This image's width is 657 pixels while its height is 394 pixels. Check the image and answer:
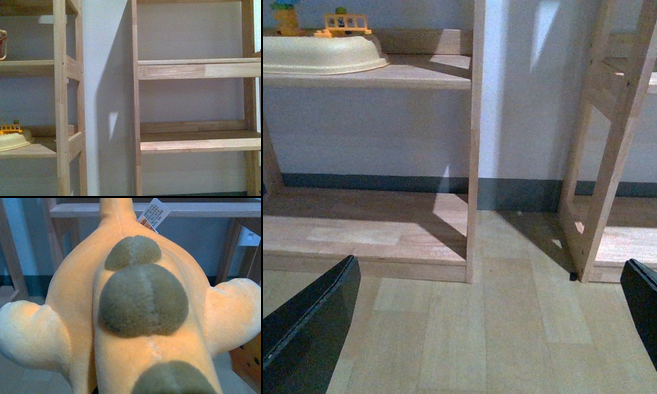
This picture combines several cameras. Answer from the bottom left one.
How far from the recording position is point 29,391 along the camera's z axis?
26.33 inches

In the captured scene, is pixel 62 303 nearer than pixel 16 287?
Yes

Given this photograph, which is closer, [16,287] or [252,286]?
[252,286]

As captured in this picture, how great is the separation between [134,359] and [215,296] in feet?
0.319

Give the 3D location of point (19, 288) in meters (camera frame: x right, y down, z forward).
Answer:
(-0.496, -0.034, 0.938)

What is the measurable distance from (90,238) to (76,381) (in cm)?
9.2

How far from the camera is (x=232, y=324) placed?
0.453ft

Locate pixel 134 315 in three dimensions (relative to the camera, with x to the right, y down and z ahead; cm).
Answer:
(0.1, 0.6, 6.2)

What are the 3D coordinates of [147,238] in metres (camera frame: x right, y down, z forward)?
(0.006, -0.021, 0.080)

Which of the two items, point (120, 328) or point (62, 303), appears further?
point (62, 303)

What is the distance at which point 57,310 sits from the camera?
0.128 metres

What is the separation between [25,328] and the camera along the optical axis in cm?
12.5

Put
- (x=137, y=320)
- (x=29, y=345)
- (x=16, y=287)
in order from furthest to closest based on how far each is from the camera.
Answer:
(x=16, y=287), (x=29, y=345), (x=137, y=320)

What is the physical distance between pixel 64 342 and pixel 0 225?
0.850 metres

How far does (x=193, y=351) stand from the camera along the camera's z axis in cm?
6.7

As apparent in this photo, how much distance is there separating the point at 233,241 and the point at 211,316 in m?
0.902

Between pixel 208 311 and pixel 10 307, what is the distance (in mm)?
126

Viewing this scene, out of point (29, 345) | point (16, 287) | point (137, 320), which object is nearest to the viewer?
point (137, 320)

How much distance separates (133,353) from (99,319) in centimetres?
1.7

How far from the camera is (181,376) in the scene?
0.196ft

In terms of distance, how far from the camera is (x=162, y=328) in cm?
6.4

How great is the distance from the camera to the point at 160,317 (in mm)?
63

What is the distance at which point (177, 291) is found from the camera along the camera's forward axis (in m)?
0.067
